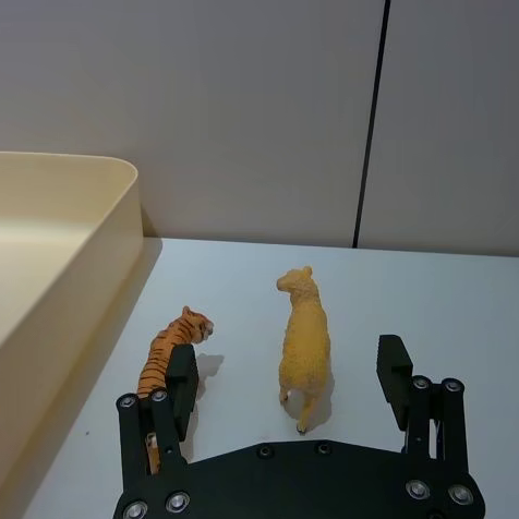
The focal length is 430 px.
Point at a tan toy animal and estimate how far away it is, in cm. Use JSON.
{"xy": [303, 371], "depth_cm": 23.4}
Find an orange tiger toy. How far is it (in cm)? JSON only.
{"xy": [192, 327], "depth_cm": 26.1}
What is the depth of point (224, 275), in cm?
38.3
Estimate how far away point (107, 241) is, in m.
0.31
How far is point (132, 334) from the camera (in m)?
0.32
